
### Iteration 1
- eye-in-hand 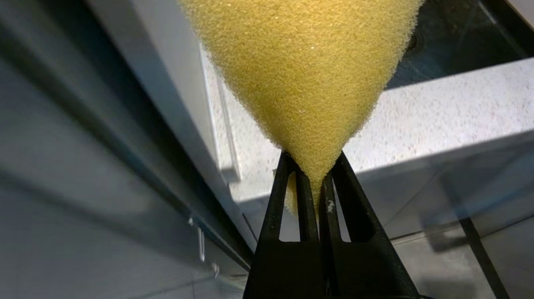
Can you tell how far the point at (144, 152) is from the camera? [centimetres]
20.5 centimeters.
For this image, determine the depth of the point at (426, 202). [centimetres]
59.2 centimeters.
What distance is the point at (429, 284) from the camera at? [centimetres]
98.9 centimeters.
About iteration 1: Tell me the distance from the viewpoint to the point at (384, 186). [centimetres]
43.0 centimeters.

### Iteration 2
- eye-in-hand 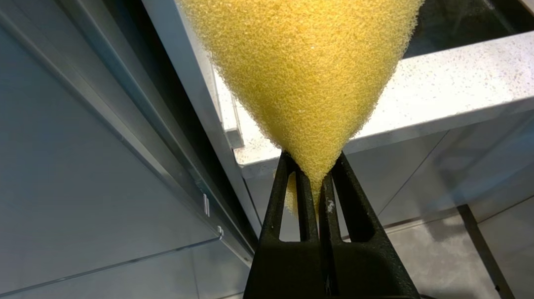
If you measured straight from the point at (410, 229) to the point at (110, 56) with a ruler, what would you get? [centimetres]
111.0 centimeters.

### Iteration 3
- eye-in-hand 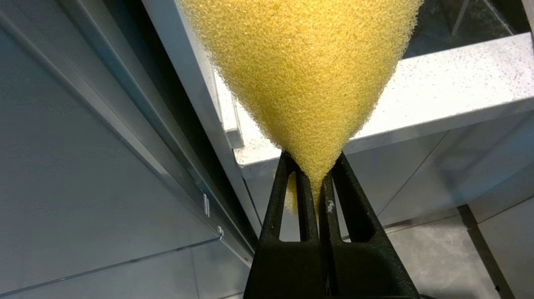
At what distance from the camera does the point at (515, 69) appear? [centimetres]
40.2 centimeters.
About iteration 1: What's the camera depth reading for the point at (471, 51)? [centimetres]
69.7 centimeters.
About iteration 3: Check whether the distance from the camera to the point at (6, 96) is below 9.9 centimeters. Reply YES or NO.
NO.
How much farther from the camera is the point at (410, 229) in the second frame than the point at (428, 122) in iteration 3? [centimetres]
69.3 centimeters.
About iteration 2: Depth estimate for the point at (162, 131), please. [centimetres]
25.0 centimeters.
